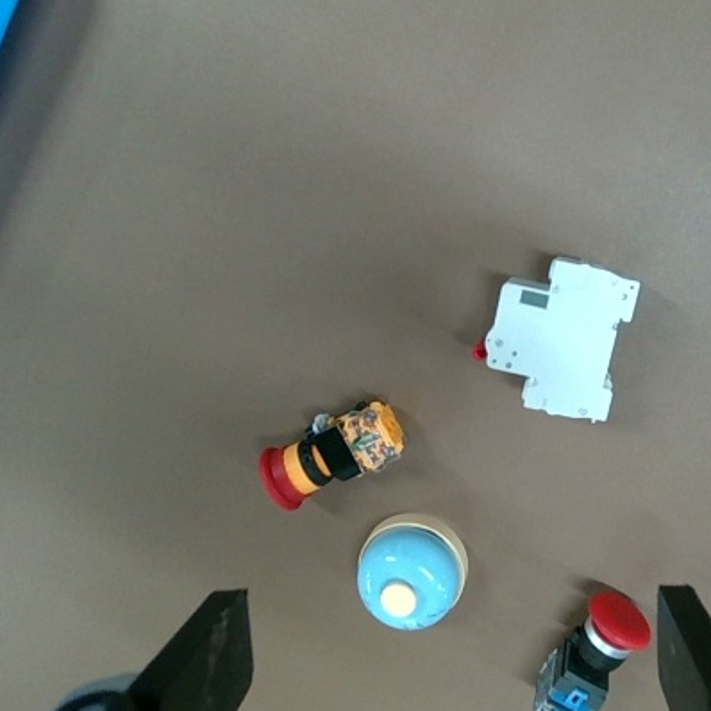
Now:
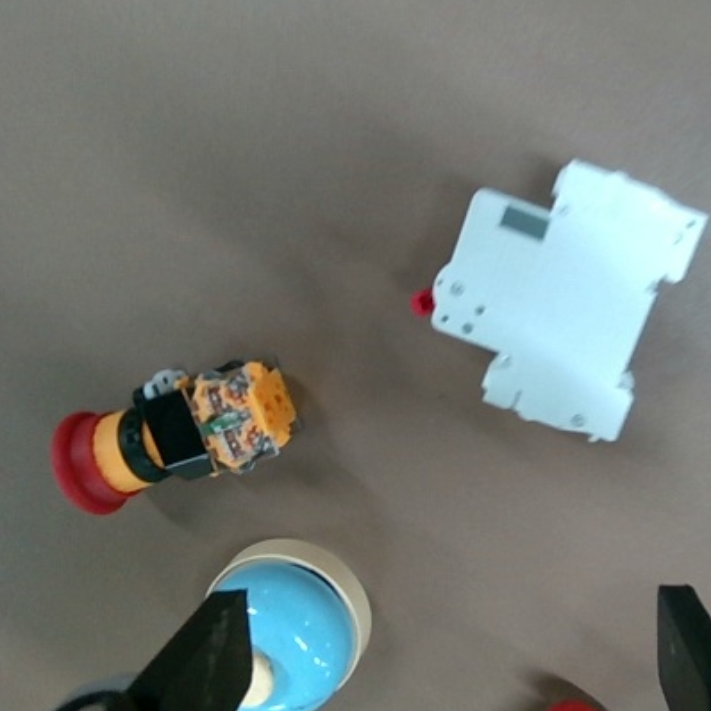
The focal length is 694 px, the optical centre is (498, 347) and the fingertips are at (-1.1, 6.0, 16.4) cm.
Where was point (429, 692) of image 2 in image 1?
[512, 602]
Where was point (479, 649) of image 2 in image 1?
[541, 569]
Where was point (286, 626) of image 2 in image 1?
[418, 565]
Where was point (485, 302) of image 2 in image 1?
[516, 348]
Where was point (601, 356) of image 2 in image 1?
[591, 372]
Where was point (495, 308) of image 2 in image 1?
[523, 351]
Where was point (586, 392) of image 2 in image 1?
[585, 394]
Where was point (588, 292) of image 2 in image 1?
[577, 334]
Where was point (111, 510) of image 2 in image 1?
[297, 506]
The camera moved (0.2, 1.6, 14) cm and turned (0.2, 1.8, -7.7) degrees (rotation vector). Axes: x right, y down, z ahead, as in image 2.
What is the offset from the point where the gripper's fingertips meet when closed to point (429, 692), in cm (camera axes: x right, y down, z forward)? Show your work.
Match in image 1: (512, 602)
Lens distortion: small
Corrected for the turn = (512, 602) rotated by (-0.2, -1.8, 7.7) degrees = (456, 603)
Parallax in y = 603 - 692 = -89 px
Pixels from centre = 603 - 347 = 256 px
Depth = (focal length * move down - pixels from centre * move ahead) / parallax = (694 * 1.6 - 256 * 14) / (-89) = (1110.4 - 3584) / (-89) = -2473.6 / (-89) = 27.8 cm
Right of the camera = (x - centre x) * depth / focal length = (429 - 498) * 27.8 / 694 = -2.8 cm
Down from the camera = (y - centre y) * depth / focal length = (692 - 347) * 27.8 / 694 = 13.8 cm
Offset = (right, down, depth) - fingertips = (-2.8, 13.8, 27.8) - (-1.1, 6.0, 16.4) = (-1.7, 7.8, 11.4) cm
Between the fingers? no
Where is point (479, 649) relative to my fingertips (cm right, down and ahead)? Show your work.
Match in image 1: (541, 569)
Lens distortion: small
Corrected for the turn = (541, 569) rotated by (-0.2, -1.8, 7.7) degrees = (489, 574)
Parallax in y = 574 - 649 = -75 px
Pixels from centre = 574 - 347 = 227 px
Depth = (focal length * move down - pixels from centre * move ahead) / parallax = (694 * 1.6 - 227 * 14) / (-75) = (1110.4 - 3178) / (-75) = -2067.6 / (-75) = 27.6 cm
Right of the camera = (x - centre x) * depth / focal length = (479 - 498) * 27.6 / 694 = -0.8 cm
Down from the camera = (y - centre y) * depth / focal length = (649 - 347) * 27.6 / 694 = 12.0 cm
Offset = (right, down, depth) - fingertips = (-0.8, 12.0, 27.6) - (-1.1, 6.0, 16.4) = (0.3, 6.0, 11.2) cm
Between the fingers? no
